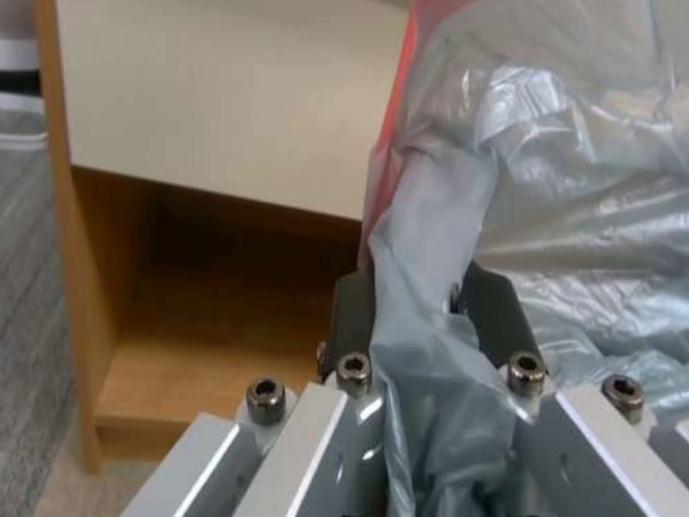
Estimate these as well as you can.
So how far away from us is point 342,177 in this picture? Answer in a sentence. The depth is 14 inches.
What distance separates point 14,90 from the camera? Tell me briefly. 35 inches, roughly.
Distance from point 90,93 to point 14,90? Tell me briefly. Roughly 30 inches in a straight line.
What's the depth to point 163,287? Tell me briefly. 22 inches.
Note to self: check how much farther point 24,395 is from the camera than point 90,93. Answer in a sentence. I'd say 8 inches.
